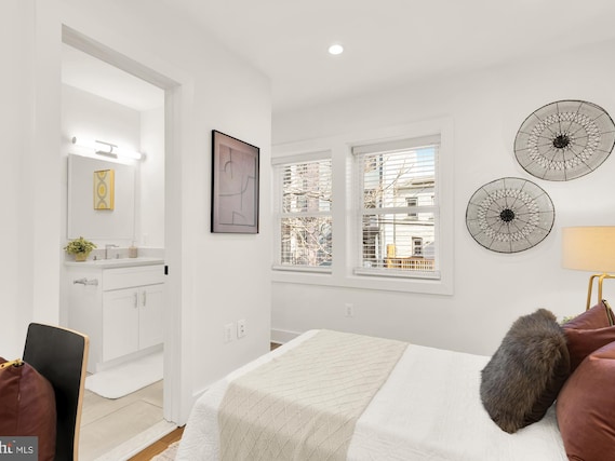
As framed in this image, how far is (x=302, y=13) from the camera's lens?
7.20ft

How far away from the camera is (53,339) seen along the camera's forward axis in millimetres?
1040

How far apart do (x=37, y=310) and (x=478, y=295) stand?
2.97 metres

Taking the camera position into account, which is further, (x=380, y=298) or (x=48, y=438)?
(x=380, y=298)

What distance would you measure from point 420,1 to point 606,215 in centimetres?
199

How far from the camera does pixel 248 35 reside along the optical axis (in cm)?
241

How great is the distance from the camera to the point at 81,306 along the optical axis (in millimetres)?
3047

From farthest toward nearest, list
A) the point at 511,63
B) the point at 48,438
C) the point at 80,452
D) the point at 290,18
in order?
the point at 511,63
the point at 290,18
the point at 80,452
the point at 48,438

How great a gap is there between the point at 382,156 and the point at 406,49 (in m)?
1.09

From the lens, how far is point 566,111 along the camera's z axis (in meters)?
2.57

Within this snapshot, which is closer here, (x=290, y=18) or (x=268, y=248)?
(x=290, y=18)

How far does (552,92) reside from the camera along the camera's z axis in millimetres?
2639

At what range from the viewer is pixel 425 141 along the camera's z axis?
323cm

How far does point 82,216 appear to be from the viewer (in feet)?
11.2

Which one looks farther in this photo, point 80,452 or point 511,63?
point 511,63

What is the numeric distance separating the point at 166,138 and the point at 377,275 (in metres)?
2.31

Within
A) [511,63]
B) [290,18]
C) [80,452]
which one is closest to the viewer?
[80,452]

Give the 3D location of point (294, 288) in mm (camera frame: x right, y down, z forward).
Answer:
(-141, 642, 3778)

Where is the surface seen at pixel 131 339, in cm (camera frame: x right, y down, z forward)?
(-162, 100, 316)

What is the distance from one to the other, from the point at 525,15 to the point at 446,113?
92 centimetres

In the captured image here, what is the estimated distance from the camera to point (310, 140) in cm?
370

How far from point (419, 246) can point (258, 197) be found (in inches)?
63.6

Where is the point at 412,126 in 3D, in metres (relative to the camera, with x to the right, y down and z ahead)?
(0.97, -0.96, 3.18)
